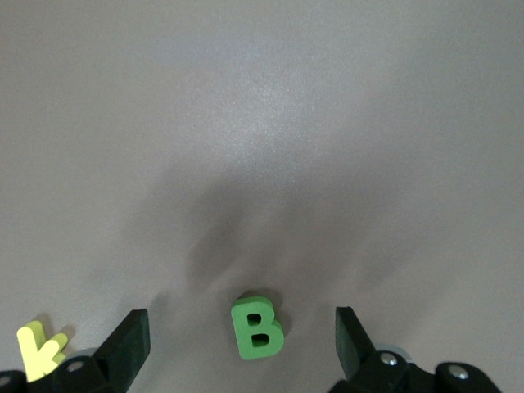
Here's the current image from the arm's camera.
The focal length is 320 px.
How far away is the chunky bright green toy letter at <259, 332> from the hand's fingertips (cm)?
From the fingertips, the distance to the chunky bright green toy letter at <259, 332> comes to 1.3 centimetres.
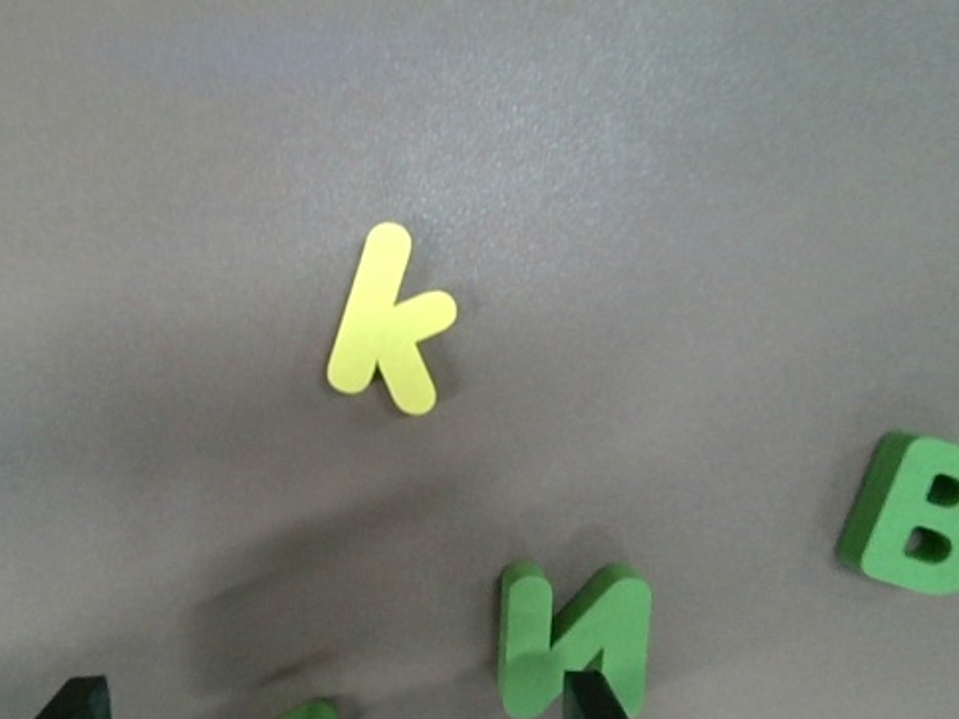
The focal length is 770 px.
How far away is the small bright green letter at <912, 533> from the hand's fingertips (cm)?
From the fingertips, the distance to the small bright green letter at <912, 533> comes to 12.6 centimetres.
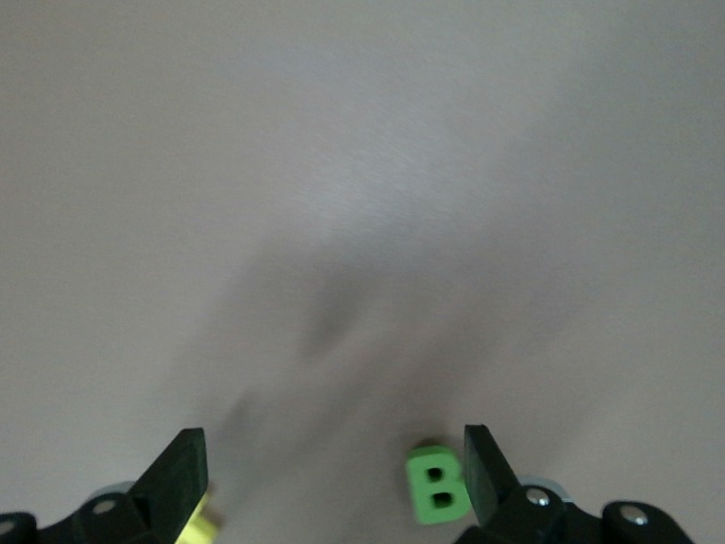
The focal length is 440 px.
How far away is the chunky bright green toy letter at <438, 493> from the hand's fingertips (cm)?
From the fingertips, the distance to the chunky bright green toy letter at <438, 493> comes to 6.7 centimetres.
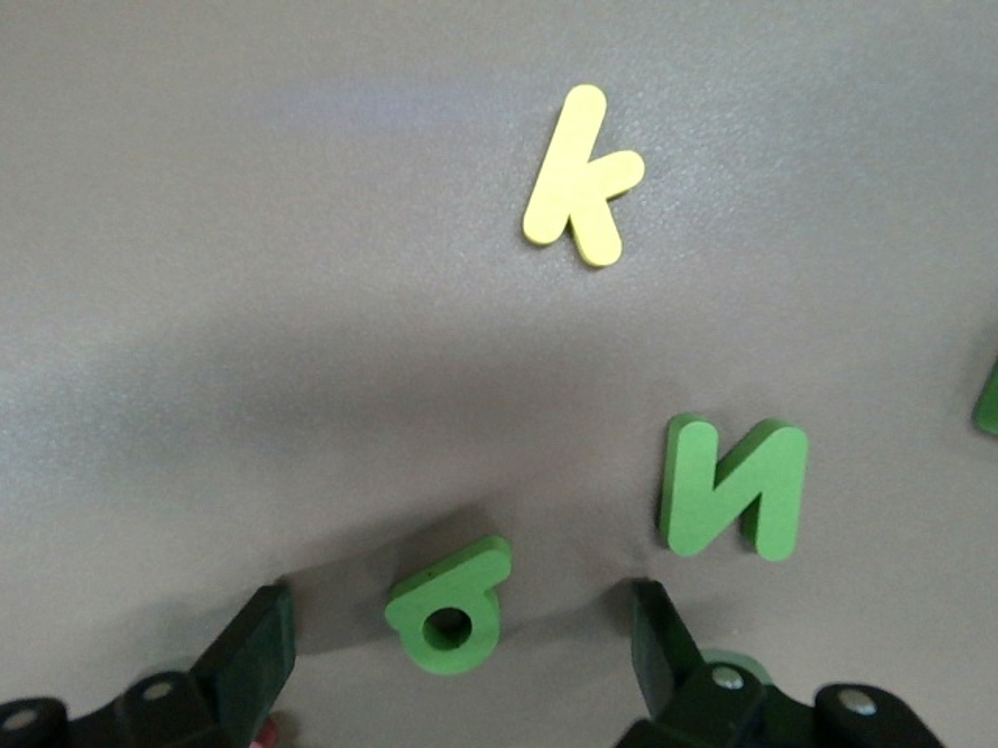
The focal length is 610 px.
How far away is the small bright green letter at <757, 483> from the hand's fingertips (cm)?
From the fingertips, the distance to the small bright green letter at <757, 483> comes to 8.2 centimetres.
